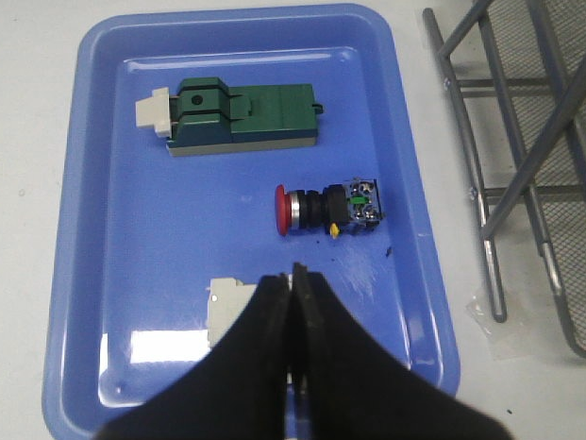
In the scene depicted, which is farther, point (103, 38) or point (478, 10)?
point (103, 38)

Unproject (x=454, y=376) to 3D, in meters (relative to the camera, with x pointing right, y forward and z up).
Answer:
(0.102, 0.300, -0.098)

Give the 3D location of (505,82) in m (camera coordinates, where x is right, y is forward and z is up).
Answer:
(0.148, 0.322, 0.096)

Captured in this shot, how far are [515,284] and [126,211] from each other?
301 mm

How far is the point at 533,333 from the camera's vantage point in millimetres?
340

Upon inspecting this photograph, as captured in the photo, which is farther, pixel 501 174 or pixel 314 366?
pixel 501 174

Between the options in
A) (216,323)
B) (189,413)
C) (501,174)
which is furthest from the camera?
(501,174)

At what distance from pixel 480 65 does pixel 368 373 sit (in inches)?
15.92

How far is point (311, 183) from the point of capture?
37.2 centimetres

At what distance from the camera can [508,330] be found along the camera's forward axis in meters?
0.340

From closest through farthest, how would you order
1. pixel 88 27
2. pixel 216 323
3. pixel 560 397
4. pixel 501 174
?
1. pixel 216 323
2. pixel 560 397
3. pixel 501 174
4. pixel 88 27

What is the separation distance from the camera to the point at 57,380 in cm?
29.7

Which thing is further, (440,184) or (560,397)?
(440,184)

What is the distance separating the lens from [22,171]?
375 millimetres

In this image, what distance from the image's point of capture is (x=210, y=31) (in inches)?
15.54

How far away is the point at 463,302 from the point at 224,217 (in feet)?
0.625

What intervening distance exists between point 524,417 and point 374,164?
20.7cm

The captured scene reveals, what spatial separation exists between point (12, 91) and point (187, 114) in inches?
6.98

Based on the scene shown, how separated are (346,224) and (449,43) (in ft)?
0.596

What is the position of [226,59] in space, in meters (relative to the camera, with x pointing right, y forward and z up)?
(-0.059, 0.411, 0.145)

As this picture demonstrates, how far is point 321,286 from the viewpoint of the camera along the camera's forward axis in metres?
0.108

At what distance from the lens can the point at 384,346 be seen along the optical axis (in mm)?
332

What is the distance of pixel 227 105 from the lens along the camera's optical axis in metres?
0.354
